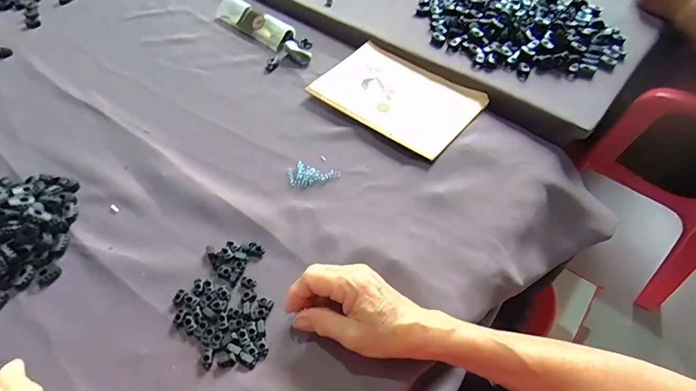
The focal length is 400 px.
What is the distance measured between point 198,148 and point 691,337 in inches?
44.67

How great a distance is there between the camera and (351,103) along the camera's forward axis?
1.802 feet

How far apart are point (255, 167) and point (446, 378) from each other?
312 mm

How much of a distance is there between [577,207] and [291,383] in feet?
1.259

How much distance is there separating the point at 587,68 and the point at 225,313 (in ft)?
1.820

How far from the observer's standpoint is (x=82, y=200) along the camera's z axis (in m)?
0.456

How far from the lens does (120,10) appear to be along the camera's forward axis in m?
0.717

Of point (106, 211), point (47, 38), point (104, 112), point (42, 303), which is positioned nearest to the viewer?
point (42, 303)

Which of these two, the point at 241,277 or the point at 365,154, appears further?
the point at 365,154

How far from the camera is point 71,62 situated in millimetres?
620

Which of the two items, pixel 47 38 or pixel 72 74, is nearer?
pixel 72 74

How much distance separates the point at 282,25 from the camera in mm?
644

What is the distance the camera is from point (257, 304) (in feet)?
1.235

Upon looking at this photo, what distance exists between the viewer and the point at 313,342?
13.80 inches

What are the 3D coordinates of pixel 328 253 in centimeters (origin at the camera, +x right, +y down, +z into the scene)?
(-2.1, 6.1, 41.1)

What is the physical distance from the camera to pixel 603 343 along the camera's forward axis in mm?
895

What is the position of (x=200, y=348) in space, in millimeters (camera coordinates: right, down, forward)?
(-132, 137, 354)

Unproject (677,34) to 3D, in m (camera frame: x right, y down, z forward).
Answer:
(0.461, -0.225, 0.555)

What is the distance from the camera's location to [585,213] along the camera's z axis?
48.3cm

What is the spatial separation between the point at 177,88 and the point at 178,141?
0.380 ft

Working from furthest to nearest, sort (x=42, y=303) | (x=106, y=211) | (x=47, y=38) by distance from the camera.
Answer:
(x=47, y=38)
(x=106, y=211)
(x=42, y=303)

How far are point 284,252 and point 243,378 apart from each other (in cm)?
12.5
